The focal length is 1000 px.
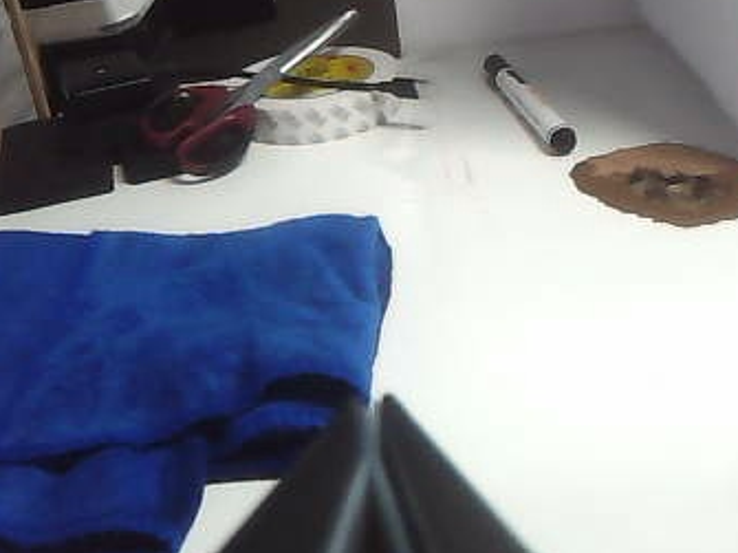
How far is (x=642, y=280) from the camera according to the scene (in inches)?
17.81

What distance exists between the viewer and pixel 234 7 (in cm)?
410.1

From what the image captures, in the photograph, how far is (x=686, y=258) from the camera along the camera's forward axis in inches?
18.22

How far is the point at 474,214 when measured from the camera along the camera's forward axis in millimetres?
528

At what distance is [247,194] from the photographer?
1.943 ft

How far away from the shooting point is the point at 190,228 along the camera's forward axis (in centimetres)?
56.7

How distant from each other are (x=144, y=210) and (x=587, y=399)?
1.023ft

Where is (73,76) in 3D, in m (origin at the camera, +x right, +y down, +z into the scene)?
(-0.198, -0.134, 0.660)

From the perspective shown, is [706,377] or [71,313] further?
[71,313]

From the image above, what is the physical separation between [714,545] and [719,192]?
0.232m

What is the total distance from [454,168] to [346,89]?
0.364 ft

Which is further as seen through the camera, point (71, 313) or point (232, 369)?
point (71, 313)

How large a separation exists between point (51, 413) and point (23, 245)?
0.150 meters

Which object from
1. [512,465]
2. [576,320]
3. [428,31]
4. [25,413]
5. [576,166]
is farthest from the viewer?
[428,31]

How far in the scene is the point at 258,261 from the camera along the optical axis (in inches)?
18.52

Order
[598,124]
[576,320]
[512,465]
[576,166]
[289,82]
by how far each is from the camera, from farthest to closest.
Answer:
[289,82], [598,124], [576,166], [576,320], [512,465]

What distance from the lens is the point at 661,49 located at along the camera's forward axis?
68.6cm

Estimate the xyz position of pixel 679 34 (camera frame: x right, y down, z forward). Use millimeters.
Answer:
(199, -155, 630)

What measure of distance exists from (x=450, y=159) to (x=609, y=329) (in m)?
0.194

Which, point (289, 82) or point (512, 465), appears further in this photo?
point (289, 82)

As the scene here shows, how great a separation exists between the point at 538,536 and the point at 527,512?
11 millimetres

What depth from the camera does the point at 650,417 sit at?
1.240 ft

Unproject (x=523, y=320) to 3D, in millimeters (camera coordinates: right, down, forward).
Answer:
(68, 19, 441)
